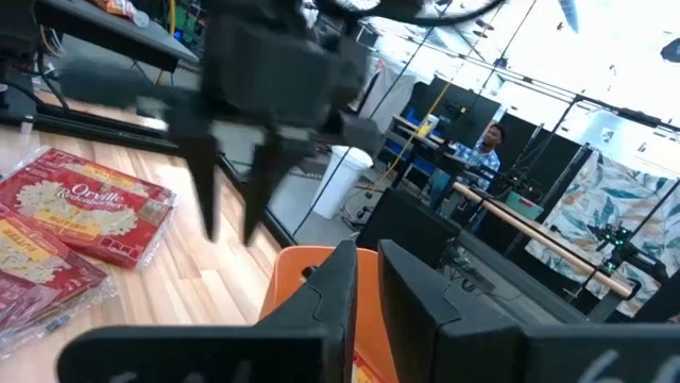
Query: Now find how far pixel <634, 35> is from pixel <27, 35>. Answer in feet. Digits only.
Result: 15.7
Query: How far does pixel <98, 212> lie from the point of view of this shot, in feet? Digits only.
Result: 1.4
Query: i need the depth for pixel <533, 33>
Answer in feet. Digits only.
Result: 13.1
